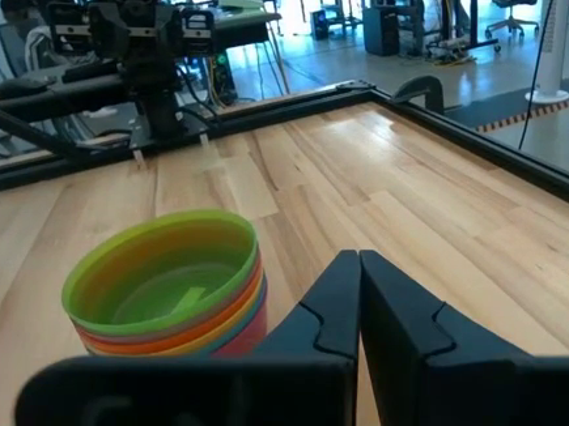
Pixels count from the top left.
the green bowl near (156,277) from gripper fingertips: 24.6cm
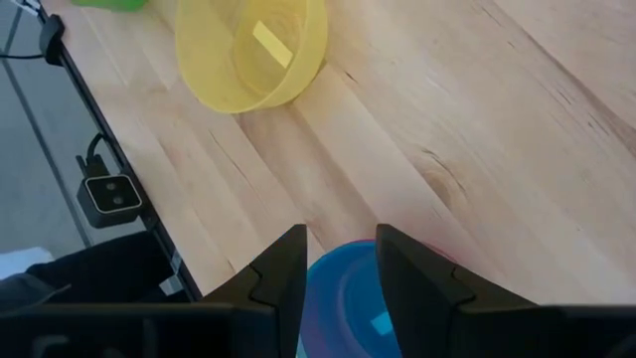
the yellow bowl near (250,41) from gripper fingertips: 21.1cm
